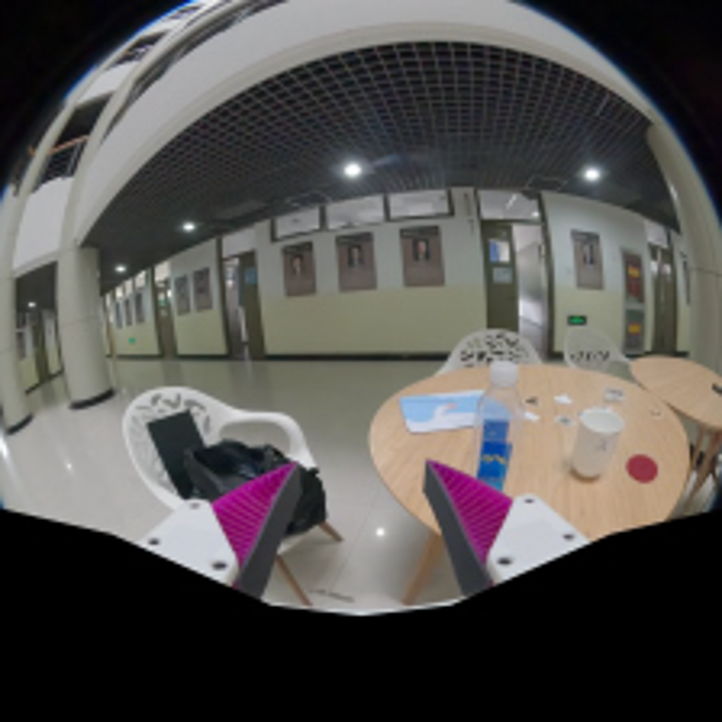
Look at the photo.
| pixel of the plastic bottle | (501,449) |
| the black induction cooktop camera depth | not in this picture |
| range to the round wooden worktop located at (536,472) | 1.3ft |
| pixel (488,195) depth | 11.1ft |
